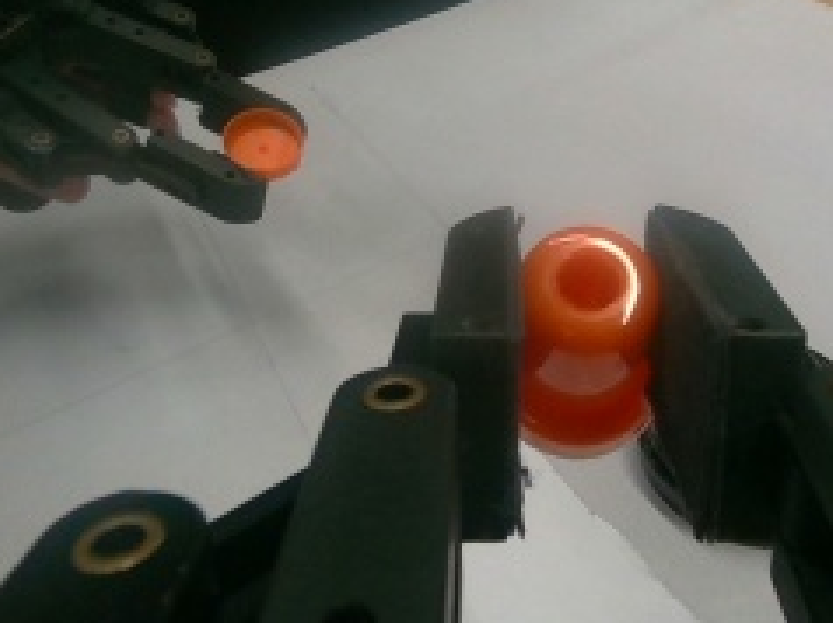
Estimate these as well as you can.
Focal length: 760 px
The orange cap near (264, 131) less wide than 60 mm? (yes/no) yes
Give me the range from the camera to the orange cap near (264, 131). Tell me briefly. 260 mm or so.
